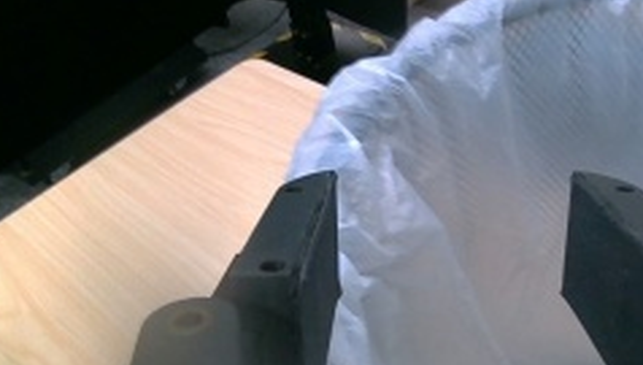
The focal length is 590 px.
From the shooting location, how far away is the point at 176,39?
175.6cm

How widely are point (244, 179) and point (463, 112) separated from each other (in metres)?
0.39

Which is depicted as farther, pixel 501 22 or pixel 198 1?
pixel 198 1

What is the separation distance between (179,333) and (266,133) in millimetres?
537

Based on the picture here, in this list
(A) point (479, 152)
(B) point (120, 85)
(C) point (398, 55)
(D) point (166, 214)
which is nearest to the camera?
(C) point (398, 55)

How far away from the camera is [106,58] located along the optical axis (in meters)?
1.61

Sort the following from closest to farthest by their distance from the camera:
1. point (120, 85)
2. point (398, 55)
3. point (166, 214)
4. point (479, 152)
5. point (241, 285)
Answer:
1. point (241, 285)
2. point (398, 55)
3. point (479, 152)
4. point (166, 214)
5. point (120, 85)

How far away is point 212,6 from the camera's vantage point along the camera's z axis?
1793 millimetres

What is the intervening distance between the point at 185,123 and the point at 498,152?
46.9 cm

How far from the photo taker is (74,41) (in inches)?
60.11

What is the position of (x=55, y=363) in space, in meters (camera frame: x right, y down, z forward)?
(-0.190, 0.132, 0.454)

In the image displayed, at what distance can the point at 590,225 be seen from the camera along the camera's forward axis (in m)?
0.09

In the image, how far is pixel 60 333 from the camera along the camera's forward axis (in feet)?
1.55

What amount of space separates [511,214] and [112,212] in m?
0.41

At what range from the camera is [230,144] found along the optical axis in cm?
59.5

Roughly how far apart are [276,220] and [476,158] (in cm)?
13.4

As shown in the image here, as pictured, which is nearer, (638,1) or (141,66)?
(638,1)

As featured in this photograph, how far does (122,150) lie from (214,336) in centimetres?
58.4

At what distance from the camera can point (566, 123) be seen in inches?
8.76

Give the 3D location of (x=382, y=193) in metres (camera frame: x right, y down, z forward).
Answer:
(0.017, 0.003, 0.159)

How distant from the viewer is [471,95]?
189 millimetres

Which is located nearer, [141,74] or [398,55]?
[398,55]

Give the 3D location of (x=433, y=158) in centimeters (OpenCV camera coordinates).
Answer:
(3.7, -0.8, 19.0)
